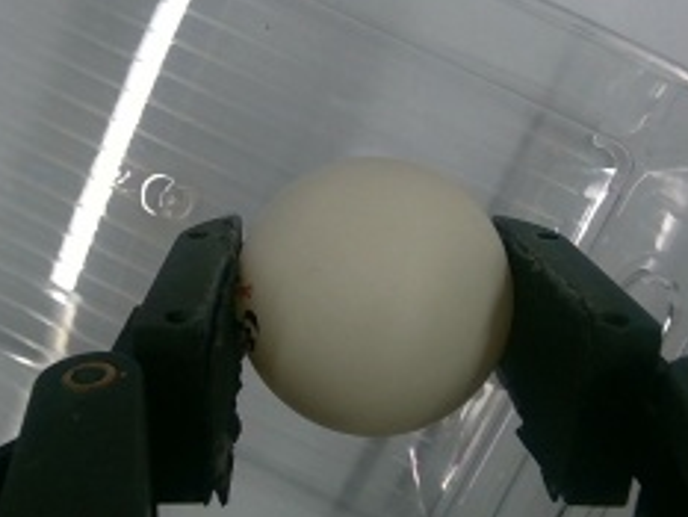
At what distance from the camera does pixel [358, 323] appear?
7.3 cm
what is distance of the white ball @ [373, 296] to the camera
7.3 cm
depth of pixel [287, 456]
22.5 cm
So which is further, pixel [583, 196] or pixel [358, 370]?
pixel [583, 196]
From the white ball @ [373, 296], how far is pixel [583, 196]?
15.3 cm
